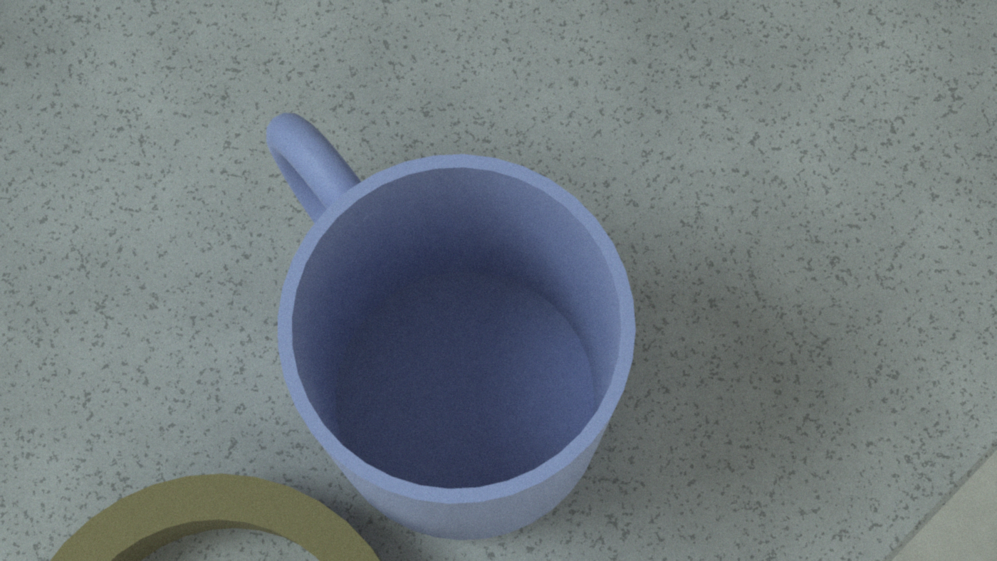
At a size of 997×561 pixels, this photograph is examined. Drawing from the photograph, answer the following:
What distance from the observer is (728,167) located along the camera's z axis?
0.417 m

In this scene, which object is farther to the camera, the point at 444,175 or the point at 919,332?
the point at 919,332

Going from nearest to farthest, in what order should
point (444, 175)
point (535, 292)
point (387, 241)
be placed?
1. point (444, 175)
2. point (387, 241)
3. point (535, 292)

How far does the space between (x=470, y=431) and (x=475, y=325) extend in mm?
29

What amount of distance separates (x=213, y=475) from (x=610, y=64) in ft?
0.525

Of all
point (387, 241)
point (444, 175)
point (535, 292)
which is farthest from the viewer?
point (535, 292)

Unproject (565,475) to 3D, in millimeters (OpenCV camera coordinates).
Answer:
(15, 43, 325)

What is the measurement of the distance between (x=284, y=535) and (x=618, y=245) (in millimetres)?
121

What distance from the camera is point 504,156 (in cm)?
41.8

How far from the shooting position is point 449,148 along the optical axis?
419 mm

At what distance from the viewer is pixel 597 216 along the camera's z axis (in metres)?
0.414

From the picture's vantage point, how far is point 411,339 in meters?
0.401

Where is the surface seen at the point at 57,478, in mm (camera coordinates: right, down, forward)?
(-117, 52, 395)

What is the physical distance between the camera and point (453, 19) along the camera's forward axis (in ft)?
1.406

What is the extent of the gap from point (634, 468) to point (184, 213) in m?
0.142

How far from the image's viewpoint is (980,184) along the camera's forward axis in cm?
41.6

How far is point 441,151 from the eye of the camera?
0.418m

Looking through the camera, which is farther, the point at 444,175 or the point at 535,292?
the point at 535,292

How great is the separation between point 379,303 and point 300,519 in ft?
0.213

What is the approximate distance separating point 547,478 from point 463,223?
81 millimetres

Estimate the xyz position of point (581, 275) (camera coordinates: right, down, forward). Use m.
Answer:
(0.020, -0.001, 0.350)

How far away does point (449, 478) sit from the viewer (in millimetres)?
392

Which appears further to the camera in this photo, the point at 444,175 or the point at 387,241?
the point at 387,241
